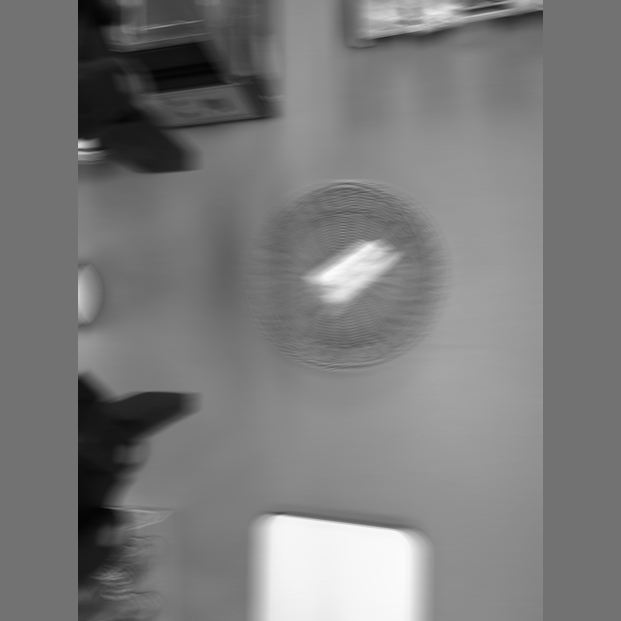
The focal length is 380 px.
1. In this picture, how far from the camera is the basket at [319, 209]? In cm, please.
roughly 60.6 cm
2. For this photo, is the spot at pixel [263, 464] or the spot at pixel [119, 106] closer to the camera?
the spot at pixel [119, 106]
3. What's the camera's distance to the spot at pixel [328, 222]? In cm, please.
roughly 61.6 cm
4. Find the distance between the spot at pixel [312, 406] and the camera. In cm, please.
roughly 62.8 cm
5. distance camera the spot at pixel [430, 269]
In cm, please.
roughly 55.2 cm
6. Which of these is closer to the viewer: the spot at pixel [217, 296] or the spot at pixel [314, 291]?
the spot at pixel [314, 291]
